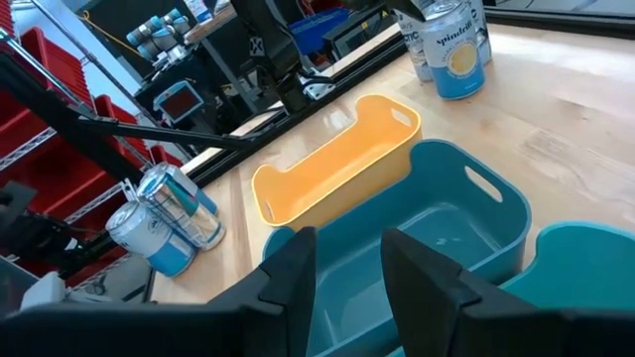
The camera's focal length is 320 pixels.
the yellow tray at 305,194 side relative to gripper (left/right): left
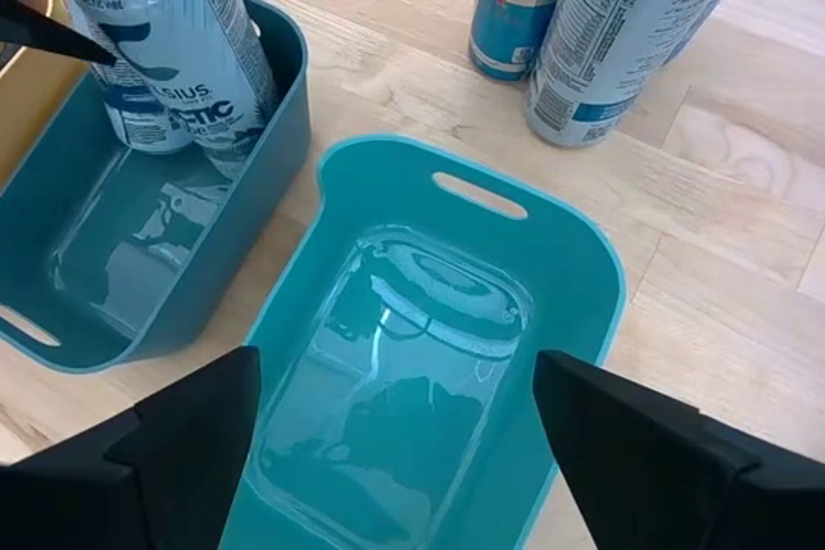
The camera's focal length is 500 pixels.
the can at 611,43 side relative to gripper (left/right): right
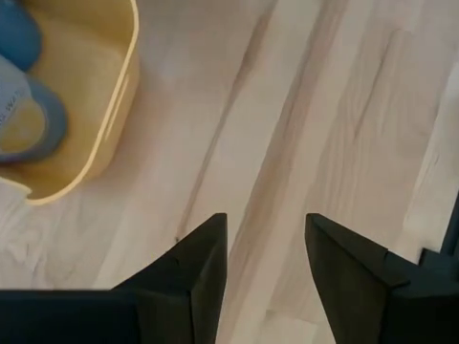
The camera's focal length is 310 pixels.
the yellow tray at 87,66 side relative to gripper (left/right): left
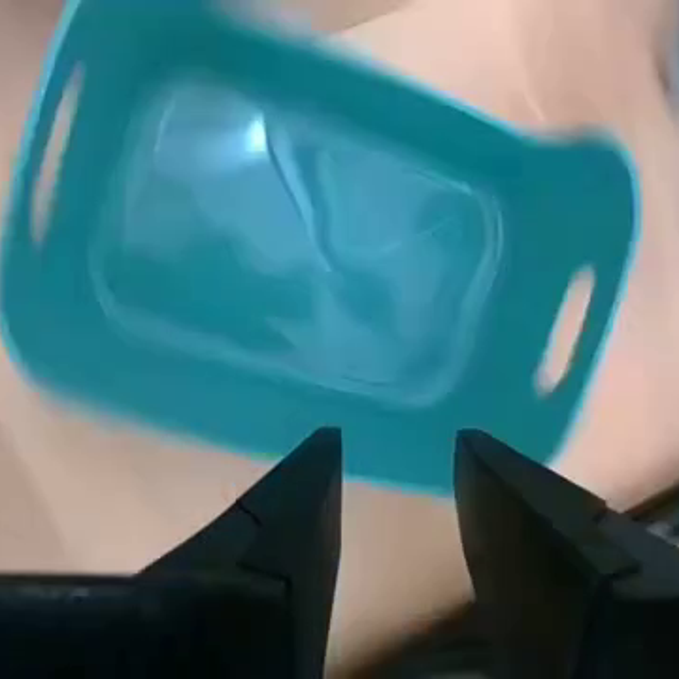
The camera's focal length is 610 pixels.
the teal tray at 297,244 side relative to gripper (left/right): left
